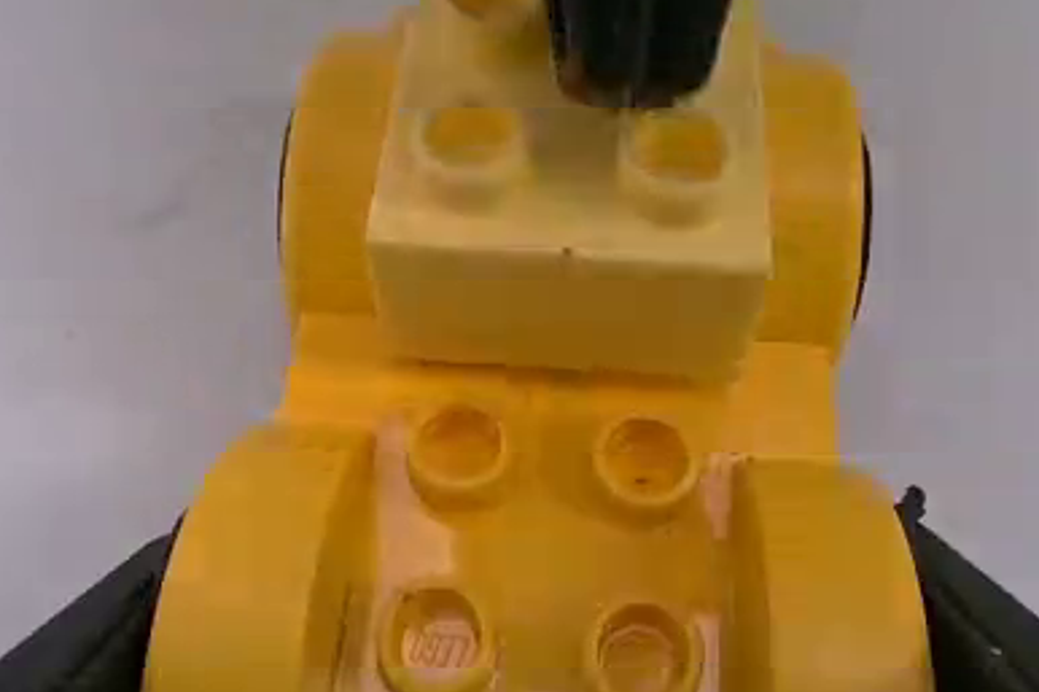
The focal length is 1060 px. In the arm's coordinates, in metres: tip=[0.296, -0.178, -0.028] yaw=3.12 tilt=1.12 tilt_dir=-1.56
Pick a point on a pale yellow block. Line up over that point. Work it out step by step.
Pale yellow block: pixel (566, 300)
Going straight down, the gripper lands at: (534, 585)
Error right in the picture ≈ 0.004 m
Error up in the picture ≈ 0.017 m
Picture right, in the arm's axes = (cos(yaw), sin(yaw)) = (cos(3.12), sin(3.12)) = (-1.000, 0.022)
Picture up, in the arm's axes = (-sin(yaw), cos(yaw)) = (-0.022, -1.000)
Move = error right × picture right + error up × picture up = 0.004 × (-1.000, 0.022) + 0.017 × (-0.022, -1.000) = (-0.004, -0.017) m
Target = tip + move = (0.296, -0.178) + (-0.004, -0.017) = (0.292, -0.195) m
Distance to move = √((-0.004)² + (-0.017)²) = 0.017 m
Already lined up (within 0.02 m)? 0.017 < 0.02, so yes
